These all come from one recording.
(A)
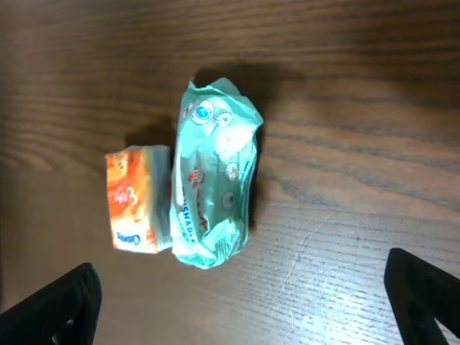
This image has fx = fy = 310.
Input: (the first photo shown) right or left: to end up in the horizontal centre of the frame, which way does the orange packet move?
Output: Right
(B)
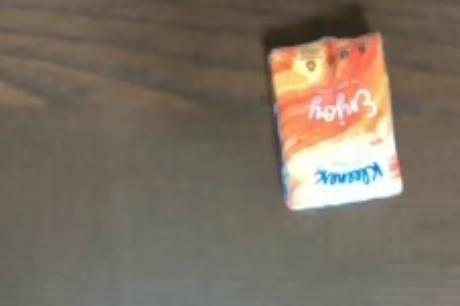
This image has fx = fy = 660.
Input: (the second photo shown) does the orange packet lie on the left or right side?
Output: Right
